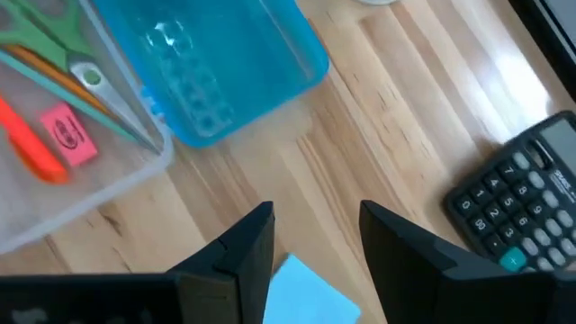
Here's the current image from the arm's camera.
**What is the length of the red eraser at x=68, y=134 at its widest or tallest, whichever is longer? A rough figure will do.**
around 5 cm

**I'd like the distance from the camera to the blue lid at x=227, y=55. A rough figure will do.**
around 26 cm

